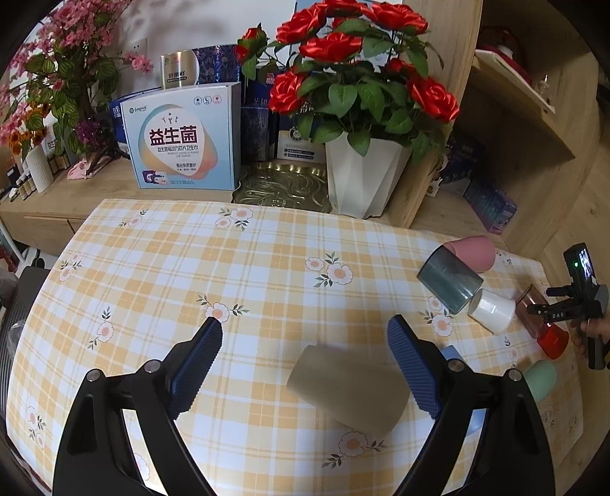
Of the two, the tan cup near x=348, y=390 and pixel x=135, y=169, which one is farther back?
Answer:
Pixel x=135, y=169
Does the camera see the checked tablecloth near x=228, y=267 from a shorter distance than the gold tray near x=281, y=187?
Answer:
Yes
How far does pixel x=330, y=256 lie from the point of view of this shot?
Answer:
355mm
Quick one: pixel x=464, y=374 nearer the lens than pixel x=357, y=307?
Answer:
Yes
